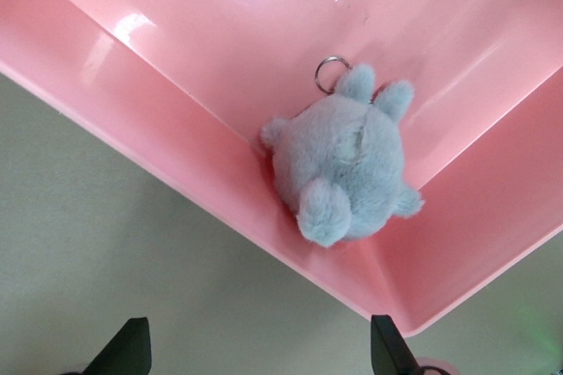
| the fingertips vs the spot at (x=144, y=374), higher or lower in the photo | higher |
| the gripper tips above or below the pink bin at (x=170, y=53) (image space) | below |
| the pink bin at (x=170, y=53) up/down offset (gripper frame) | 5.3 inches up |
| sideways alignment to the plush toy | 1.6 inches to the right |
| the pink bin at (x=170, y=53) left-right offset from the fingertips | 2.4 inches to the left |
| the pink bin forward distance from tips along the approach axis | 3.6 inches |
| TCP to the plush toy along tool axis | 2.2 inches |
